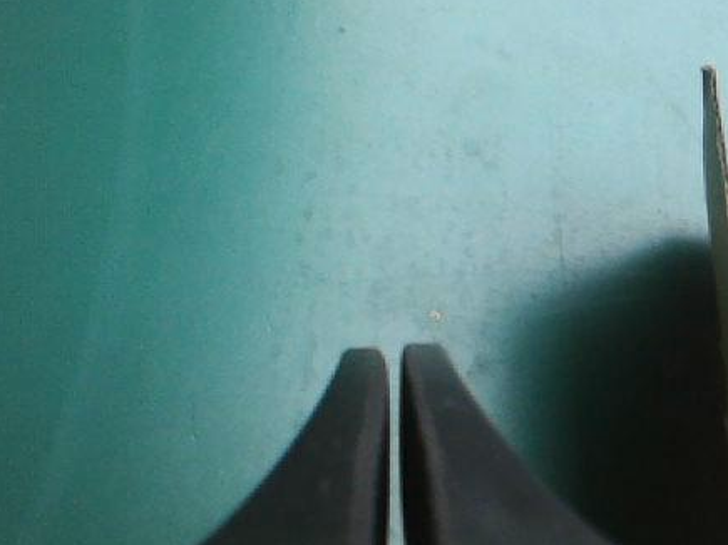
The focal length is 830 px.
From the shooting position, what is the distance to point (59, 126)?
290mm

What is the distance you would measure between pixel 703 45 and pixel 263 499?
0.34 m

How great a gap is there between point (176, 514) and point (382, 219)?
116mm

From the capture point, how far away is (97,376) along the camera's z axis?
26.1 cm

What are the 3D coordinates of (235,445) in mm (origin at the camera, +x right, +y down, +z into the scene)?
(-39, 52, 261)

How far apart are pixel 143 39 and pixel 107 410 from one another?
0.14m

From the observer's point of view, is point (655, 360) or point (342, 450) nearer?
point (342, 450)

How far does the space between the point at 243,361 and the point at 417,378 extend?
17.2 centimetres

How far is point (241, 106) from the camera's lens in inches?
12.03

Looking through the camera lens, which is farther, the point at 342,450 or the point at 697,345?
the point at 697,345

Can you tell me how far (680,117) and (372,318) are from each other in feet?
0.52

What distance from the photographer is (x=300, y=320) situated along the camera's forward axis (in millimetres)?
278

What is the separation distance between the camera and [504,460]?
0.287 feet

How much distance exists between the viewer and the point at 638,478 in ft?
0.91

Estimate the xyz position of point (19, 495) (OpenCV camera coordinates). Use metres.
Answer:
(-0.097, 0.062, 0.246)

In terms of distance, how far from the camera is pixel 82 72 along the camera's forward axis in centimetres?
30.0

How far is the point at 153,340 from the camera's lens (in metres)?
0.27

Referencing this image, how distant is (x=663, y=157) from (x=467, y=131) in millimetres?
81

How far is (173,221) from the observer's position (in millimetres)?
284

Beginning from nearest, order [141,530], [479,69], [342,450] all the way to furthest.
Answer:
1. [342,450]
2. [141,530]
3. [479,69]

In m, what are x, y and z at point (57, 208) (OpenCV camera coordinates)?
(-0.102, -0.022, 0.279)

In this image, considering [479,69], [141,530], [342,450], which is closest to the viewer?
[342,450]

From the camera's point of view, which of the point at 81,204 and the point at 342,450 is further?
the point at 81,204
